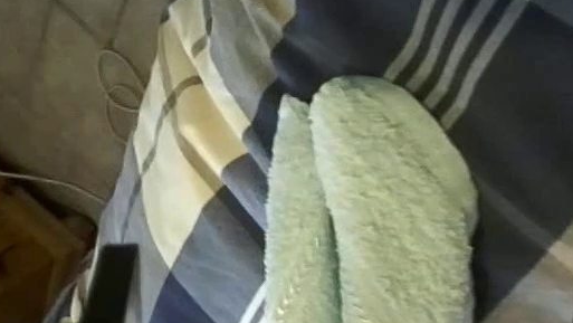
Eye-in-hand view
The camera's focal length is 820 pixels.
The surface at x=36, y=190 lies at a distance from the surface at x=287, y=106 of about 5 feet.
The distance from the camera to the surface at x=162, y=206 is 2 feet.
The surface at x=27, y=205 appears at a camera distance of 6 feet.
